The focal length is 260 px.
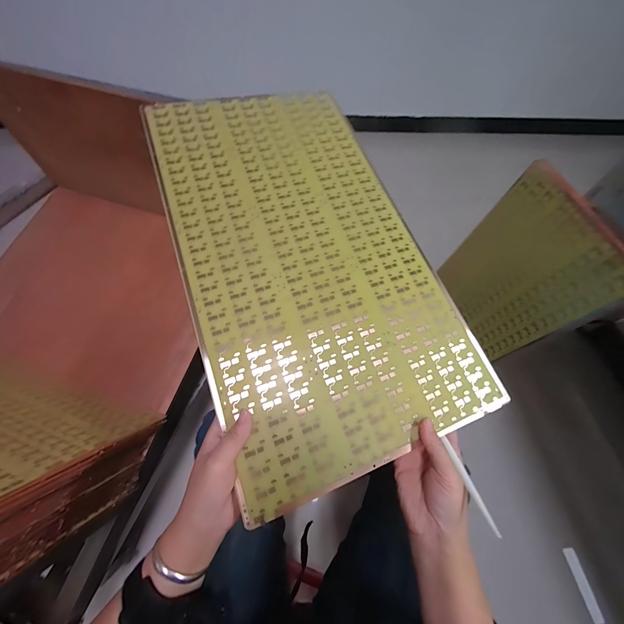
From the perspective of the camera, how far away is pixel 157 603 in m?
0.233

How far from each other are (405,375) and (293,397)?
0.446 feet

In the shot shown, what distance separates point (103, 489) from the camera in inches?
16.41

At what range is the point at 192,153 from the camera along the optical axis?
393mm

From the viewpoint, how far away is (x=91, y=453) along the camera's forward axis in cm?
37.1

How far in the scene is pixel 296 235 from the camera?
370 millimetres

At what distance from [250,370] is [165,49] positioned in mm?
955

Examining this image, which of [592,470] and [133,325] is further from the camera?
[592,470]

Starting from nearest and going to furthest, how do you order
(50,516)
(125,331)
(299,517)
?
(50,516)
(125,331)
(299,517)

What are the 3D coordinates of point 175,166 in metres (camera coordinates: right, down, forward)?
(-0.197, -0.209, 0.380)

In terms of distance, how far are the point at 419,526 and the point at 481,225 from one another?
65.2 cm

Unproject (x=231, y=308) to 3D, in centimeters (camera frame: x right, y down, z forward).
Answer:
(-9.8, -0.4, 32.2)

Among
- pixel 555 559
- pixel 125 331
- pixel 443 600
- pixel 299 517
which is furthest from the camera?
pixel 555 559

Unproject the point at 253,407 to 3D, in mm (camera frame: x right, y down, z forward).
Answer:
(-64, 103, 285)

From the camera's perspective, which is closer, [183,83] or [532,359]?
[183,83]

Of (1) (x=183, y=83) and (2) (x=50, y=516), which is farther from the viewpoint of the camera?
(1) (x=183, y=83)

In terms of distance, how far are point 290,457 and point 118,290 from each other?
0.581 m

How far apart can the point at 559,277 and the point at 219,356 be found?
609 millimetres

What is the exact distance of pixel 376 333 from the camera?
0.331 meters

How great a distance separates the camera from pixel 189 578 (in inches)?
9.59

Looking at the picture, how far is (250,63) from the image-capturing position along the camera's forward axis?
94.6 cm

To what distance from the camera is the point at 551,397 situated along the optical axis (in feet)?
2.840

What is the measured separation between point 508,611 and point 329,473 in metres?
1.062
